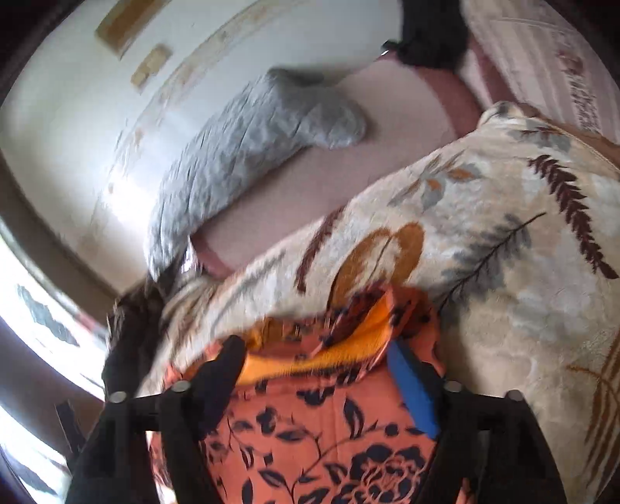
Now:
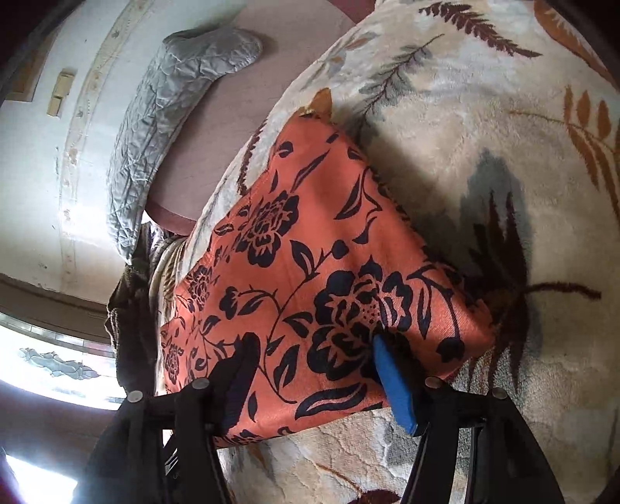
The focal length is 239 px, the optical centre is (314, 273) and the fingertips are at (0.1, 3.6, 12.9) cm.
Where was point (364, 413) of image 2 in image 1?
out of view
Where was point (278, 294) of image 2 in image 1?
[321, 439]
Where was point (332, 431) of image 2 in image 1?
out of view
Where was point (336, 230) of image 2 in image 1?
[395, 413]
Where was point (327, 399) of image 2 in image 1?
out of view
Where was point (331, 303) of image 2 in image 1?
[365, 466]
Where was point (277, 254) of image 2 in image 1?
[327, 401]
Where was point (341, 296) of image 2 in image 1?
[375, 463]
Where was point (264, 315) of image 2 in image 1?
[304, 452]
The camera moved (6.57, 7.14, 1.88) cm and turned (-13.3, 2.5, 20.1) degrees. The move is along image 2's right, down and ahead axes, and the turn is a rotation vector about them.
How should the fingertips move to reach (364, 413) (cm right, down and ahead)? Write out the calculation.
Same point in image 1: out of view, so can't triangulate
Estimated depth ≈ 12.5 cm
Right of the camera ≈ 3.0 cm
Down from the camera ≈ 8.5 cm
From the fingertips = (right, down, depth) - fingertips = (3.0, 8.5, 12.5) - (0.1, 3.6, 12.9) = (2.9, 4.9, -0.4) cm
Between the fingers? no
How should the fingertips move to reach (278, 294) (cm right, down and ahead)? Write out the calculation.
Same point in image 1: (321, 439)
Lens distortion: too large to triangulate
Estimated depth ≈ 16.1 cm
Right of the camera = (x - centre x) · depth / focal length = (278 - 314) · 16.1 / 239 = -2.4 cm
Down from the camera = (y - centre y) · depth / focal length = (294 - 273) · 16.1 / 239 = 1.4 cm
From the fingertips = (right, down, depth) - fingertips = (-2.4, 1.4, 16.1) - (0.1, 3.6, 12.9) = (-2.5, -2.2, 3.2) cm
Between the fingers? no
